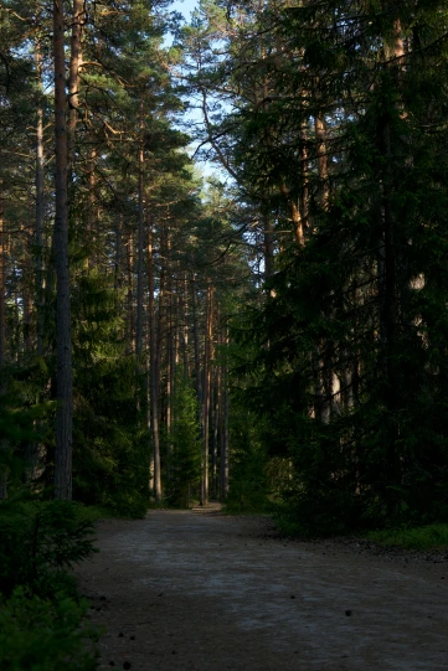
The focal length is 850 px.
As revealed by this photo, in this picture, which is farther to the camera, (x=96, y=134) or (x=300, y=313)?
(x=96, y=134)

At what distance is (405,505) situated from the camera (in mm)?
15519

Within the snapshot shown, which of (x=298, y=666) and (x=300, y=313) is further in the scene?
(x=300, y=313)

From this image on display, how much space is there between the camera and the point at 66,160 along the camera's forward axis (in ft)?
57.0

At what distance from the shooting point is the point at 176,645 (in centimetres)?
657

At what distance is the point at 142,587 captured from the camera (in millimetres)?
9866

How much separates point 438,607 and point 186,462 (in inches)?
1514

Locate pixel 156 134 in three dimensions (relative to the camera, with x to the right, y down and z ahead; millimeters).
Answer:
(-2631, -7879, 32931)

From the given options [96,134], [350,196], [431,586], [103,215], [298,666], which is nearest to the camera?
[298,666]

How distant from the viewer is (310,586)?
953 cm

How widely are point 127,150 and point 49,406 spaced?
28.1 meters

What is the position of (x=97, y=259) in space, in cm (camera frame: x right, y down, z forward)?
(-612, -368, 4115)

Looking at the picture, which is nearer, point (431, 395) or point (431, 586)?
point (431, 586)

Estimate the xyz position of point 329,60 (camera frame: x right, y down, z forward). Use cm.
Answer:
(205, -536, 1615)

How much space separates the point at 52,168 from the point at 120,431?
15.7 meters

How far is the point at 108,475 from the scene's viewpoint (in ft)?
80.2

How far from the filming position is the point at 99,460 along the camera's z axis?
23664mm

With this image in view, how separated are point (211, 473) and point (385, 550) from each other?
49020 millimetres

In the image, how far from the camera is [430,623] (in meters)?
7.23

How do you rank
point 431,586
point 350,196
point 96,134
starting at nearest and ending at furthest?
point 431,586 < point 350,196 < point 96,134

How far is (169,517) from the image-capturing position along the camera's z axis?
2941 centimetres

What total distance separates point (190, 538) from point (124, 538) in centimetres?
133

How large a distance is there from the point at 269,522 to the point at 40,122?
1697 cm
